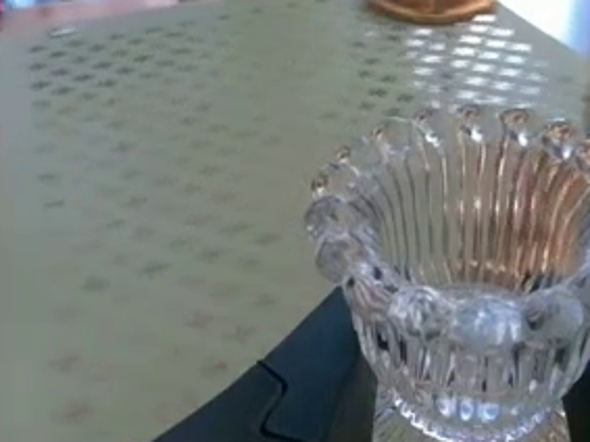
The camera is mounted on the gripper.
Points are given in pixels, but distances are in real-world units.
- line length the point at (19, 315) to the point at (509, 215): 14.0 cm
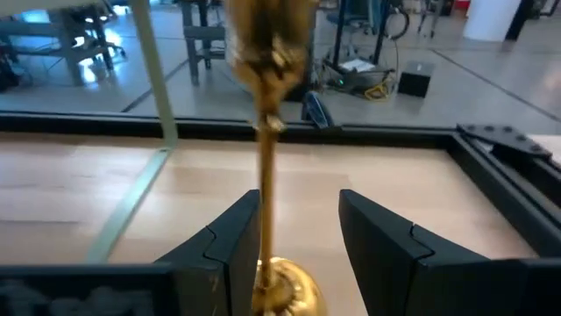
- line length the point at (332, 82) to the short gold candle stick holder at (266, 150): 299.4 cm
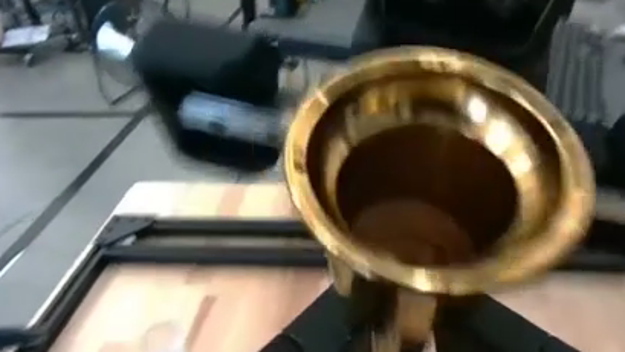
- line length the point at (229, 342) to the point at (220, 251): 13.4 cm
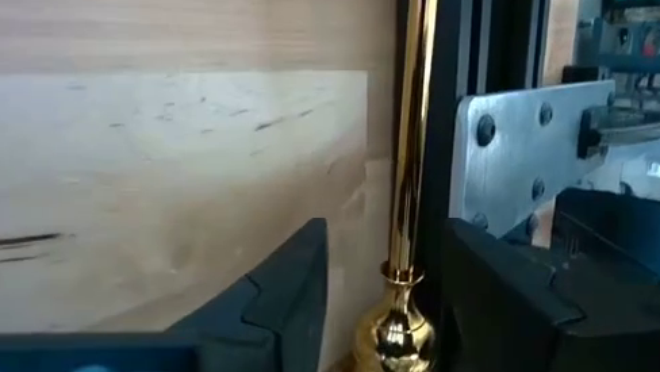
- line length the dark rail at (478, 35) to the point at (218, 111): 8.2 cm
